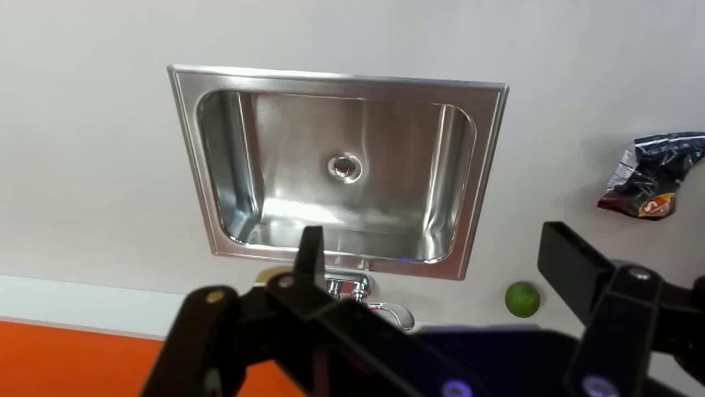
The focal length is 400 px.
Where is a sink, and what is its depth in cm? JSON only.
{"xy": [476, 182], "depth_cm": 62.0}
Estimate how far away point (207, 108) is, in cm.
63.9
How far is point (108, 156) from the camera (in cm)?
68.7
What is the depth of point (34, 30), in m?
0.580
